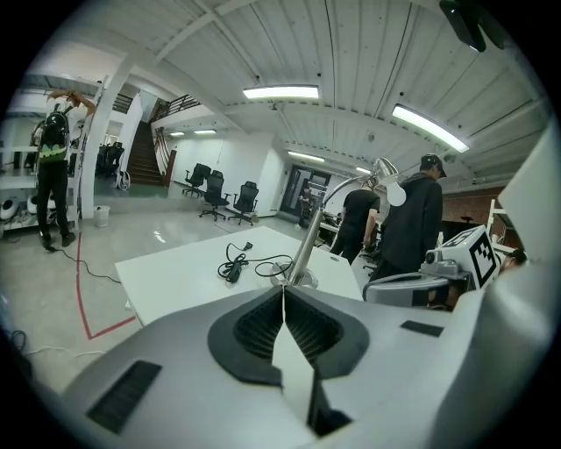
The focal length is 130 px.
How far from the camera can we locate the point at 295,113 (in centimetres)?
221.4

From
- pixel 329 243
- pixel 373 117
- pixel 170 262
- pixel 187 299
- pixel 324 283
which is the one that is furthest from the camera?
pixel 329 243

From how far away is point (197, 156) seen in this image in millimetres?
4203

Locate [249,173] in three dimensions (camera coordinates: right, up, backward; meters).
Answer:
(-0.959, 1.514, -3.772)

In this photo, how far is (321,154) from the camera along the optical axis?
3.788 meters

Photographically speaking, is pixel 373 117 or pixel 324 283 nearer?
pixel 324 283

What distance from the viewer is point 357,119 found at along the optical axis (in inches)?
69.88

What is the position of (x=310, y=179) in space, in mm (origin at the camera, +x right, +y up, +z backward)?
(1132, 1702, -4878)

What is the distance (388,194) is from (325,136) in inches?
140.30

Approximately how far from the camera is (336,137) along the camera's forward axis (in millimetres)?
2824

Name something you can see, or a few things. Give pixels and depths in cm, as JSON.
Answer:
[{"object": "white table", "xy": [175, 276], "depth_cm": 25.2}]

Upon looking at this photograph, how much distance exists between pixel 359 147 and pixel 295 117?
178.1 centimetres

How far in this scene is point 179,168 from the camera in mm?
4468

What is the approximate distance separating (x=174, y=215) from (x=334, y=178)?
16.587 feet

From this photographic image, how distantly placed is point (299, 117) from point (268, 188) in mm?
2406

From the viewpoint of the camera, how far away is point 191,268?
0.302 meters

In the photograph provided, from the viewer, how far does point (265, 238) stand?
2.346ft
